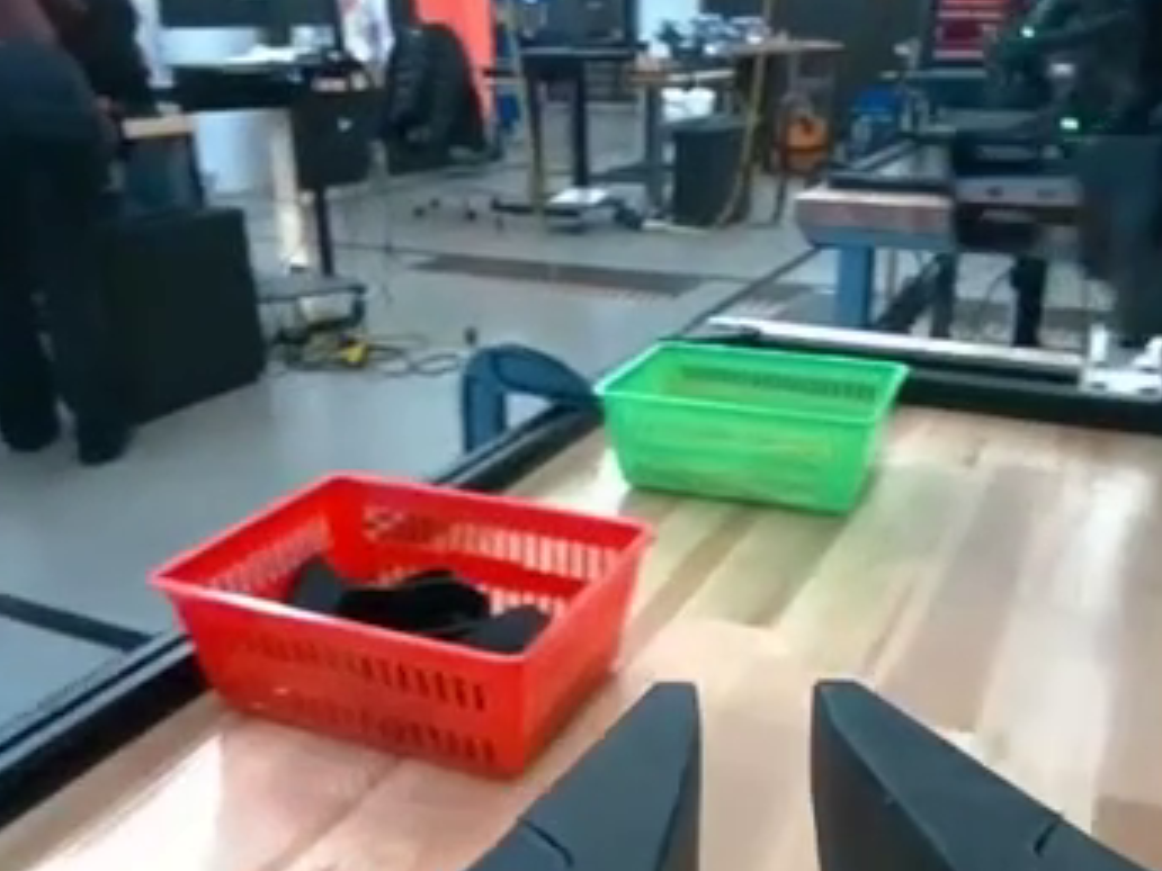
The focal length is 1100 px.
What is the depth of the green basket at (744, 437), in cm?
57.2
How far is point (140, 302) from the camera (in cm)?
332.2
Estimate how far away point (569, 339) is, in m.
4.094
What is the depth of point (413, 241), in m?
5.545
